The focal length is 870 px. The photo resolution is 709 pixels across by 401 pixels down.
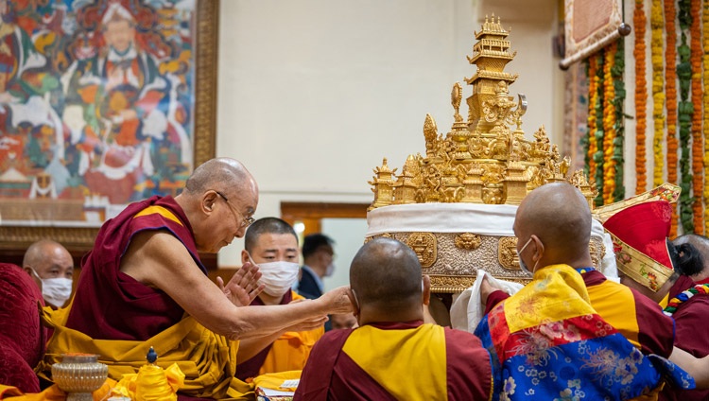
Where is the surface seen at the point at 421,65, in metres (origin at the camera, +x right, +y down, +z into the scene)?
(0.71, -1.43, 9.23)

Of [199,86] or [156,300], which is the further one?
[199,86]

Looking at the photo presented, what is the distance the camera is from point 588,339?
2691 mm

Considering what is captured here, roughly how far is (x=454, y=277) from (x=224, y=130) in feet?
18.3

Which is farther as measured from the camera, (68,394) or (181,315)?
(181,315)

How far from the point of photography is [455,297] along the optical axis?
3.73m

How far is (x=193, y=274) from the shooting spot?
336 cm

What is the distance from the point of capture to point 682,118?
266 inches

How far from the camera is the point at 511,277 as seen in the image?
368 centimetres

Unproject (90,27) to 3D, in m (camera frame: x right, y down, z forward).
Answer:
(-2.69, -1.76, 8.84)

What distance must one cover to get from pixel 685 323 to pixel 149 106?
21.4 ft

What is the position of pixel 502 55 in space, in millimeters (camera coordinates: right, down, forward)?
(738, -723, 4332)

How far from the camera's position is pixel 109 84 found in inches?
347

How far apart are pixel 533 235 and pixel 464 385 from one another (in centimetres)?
59

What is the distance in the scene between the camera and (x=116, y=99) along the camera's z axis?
29.0ft

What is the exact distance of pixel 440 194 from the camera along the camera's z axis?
12.9 feet

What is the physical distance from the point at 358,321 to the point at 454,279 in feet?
3.35

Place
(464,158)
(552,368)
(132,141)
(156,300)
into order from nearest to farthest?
(552,368) → (156,300) → (464,158) → (132,141)

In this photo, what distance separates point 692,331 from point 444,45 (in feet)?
20.6

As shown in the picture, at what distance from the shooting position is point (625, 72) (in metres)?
6.77

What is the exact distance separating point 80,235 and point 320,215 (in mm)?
2415

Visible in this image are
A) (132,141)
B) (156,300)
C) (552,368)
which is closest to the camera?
(552,368)
